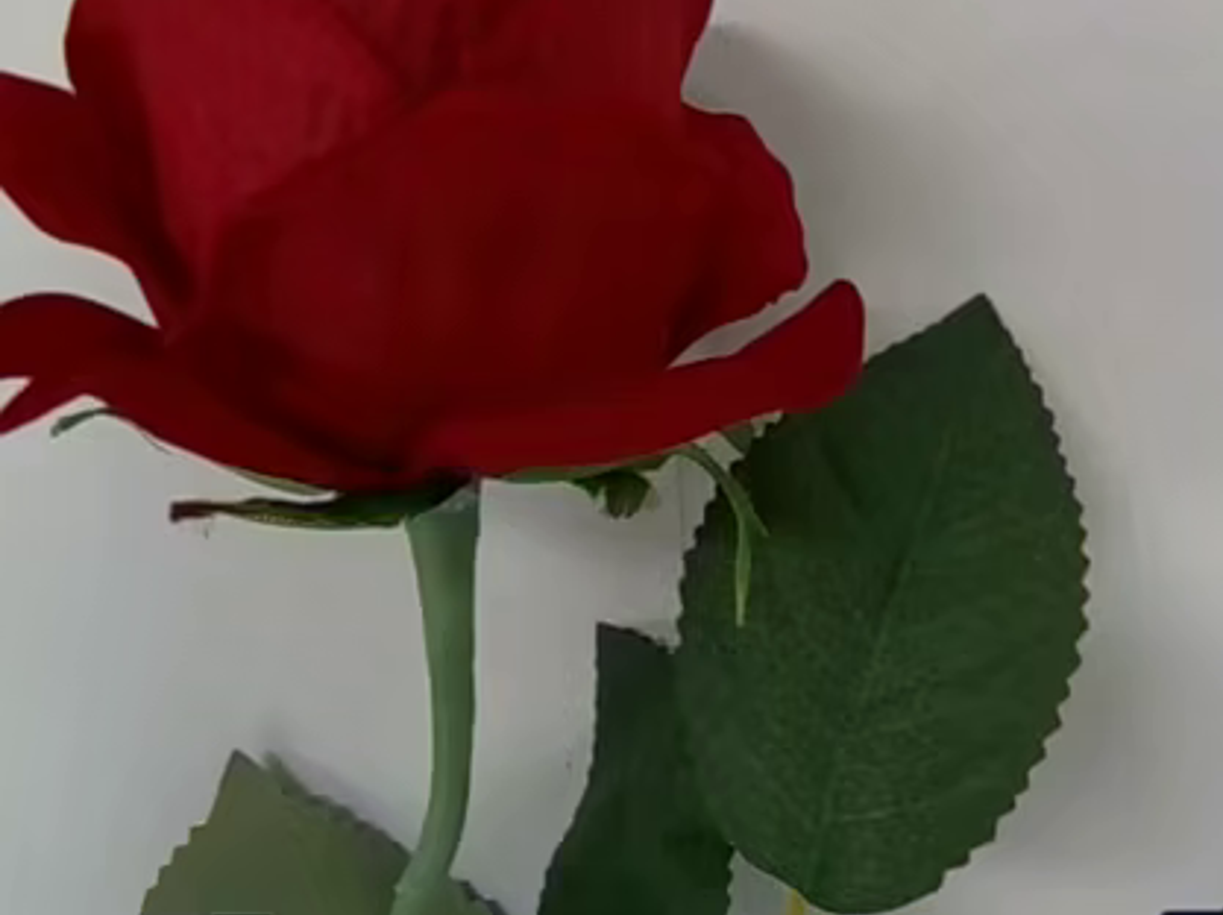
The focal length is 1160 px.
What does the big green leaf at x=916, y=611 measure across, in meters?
about 0.050 metres
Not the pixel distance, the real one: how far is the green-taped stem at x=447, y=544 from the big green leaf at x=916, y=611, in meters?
about 0.051 metres
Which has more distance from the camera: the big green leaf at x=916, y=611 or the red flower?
the big green leaf
